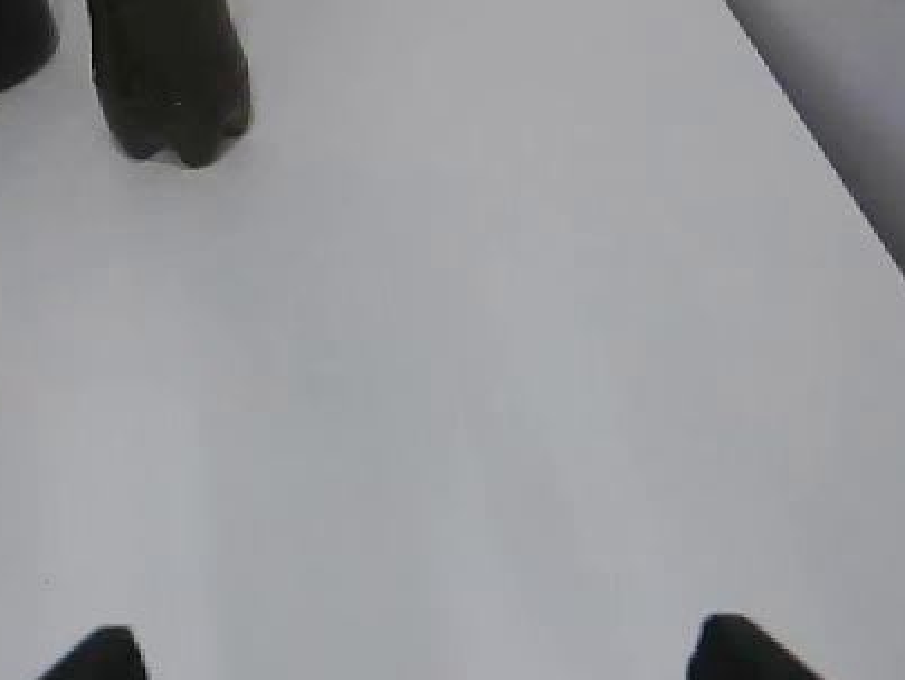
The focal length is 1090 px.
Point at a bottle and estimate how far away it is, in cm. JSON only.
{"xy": [170, 65], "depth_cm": 34.9}
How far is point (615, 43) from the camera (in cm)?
43.3
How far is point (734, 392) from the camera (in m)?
0.333
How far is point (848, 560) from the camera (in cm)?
30.0
